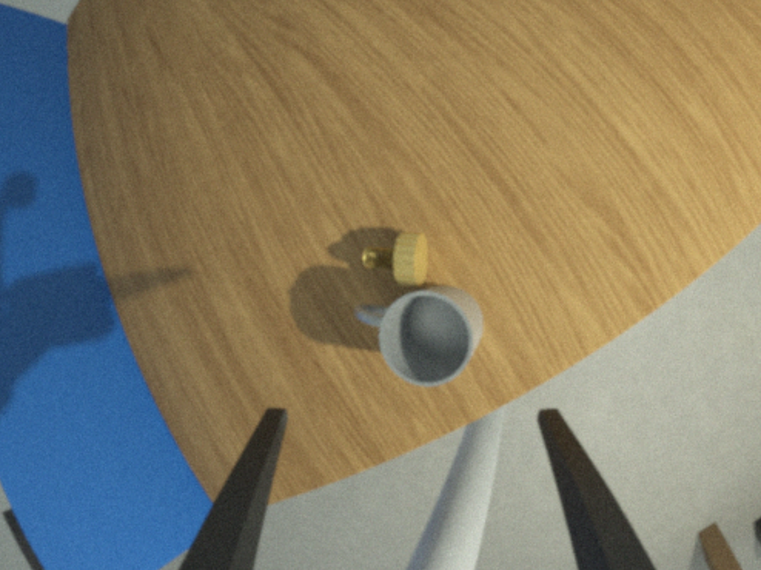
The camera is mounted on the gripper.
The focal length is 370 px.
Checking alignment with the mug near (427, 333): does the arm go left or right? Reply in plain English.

I'd say right.

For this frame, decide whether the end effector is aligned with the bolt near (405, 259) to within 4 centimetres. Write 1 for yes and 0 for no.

1

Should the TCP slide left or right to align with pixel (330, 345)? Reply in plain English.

For pixel (330, 345), it's left.

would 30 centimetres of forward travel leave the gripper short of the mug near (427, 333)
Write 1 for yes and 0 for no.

0

